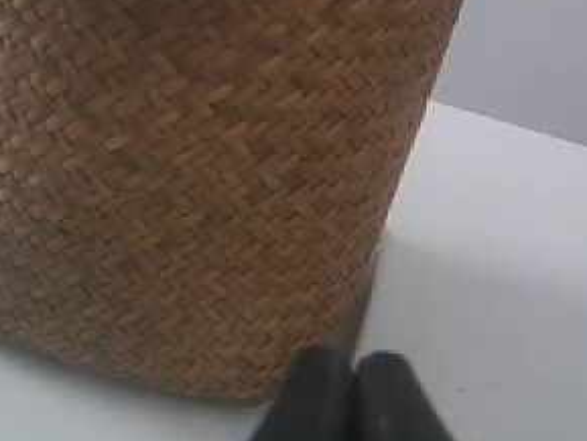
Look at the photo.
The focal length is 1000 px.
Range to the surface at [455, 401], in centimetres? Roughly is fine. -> The depth is 43 cm.
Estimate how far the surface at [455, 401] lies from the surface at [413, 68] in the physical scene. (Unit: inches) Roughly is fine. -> That's roughly 6 in.
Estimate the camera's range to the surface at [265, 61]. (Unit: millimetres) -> Close to 316 mm.
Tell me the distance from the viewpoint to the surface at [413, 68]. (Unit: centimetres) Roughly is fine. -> The depth is 35 cm.
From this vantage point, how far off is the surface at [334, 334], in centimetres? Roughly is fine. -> Estimated at 41 cm.
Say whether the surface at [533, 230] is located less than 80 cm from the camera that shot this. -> yes
